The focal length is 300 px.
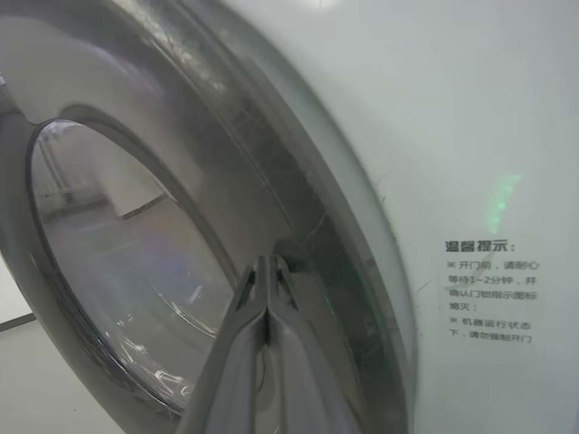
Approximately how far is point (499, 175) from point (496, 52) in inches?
1.61

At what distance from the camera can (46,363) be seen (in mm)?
982

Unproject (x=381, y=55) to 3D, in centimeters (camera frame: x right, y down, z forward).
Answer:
(3.4, -6.0, 11.9)

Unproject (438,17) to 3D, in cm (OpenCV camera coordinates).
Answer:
(4.9, -6.6, 10.7)

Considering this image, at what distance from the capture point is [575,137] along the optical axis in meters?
0.102

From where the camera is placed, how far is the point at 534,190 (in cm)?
11.2

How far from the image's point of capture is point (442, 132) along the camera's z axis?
119mm

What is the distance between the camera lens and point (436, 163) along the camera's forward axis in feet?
0.397

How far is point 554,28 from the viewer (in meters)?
0.095

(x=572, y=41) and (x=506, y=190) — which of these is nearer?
(x=572, y=41)

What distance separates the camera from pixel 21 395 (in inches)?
33.44

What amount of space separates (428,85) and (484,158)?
0.033 m

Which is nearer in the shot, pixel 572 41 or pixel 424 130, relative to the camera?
pixel 572 41

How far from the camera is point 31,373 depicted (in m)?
0.941

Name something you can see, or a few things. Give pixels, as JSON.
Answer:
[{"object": "door", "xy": [112, 78]}]

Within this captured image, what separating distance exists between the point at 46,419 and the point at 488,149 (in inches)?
48.67

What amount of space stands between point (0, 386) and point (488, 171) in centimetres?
154.3
